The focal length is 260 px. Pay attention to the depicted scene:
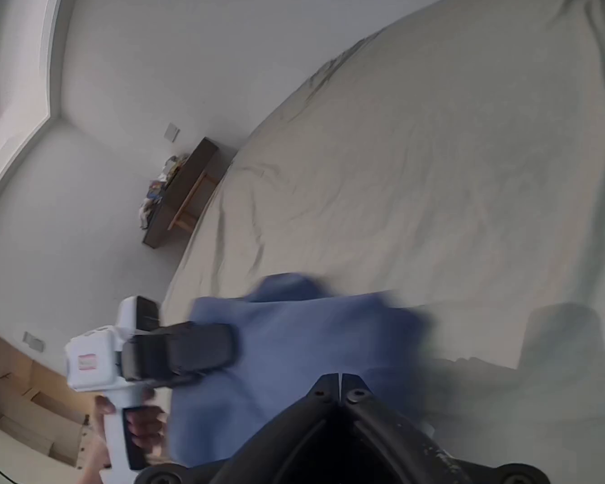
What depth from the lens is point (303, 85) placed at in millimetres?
1214

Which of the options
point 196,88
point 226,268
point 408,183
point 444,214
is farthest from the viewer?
point 196,88

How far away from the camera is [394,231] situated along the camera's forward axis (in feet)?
0.763

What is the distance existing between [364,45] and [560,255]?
3.727ft

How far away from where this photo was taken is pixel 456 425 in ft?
0.353

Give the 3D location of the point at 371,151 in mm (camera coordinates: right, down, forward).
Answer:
(94, -130, 341)

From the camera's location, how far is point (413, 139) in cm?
28.5

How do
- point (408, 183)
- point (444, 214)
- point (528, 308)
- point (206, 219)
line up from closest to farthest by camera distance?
point (528, 308), point (444, 214), point (408, 183), point (206, 219)

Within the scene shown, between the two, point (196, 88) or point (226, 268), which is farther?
point (196, 88)

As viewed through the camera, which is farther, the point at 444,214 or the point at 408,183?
the point at 408,183

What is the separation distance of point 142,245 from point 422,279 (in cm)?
249.3

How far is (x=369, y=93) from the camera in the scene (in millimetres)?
479

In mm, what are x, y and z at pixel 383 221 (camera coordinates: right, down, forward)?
(82, -22, 251)

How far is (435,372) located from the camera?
5.42 inches

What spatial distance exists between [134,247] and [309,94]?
2.013 metres

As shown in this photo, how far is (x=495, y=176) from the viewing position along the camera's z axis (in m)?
0.172

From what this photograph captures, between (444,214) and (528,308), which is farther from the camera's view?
(444,214)

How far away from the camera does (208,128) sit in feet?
5.456

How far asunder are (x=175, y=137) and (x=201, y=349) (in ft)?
6.714

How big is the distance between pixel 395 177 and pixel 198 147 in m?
1.772

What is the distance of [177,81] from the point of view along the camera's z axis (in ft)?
4.445

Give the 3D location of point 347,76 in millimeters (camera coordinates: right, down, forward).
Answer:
(119, -524, 699)

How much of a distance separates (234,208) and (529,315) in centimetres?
73.9
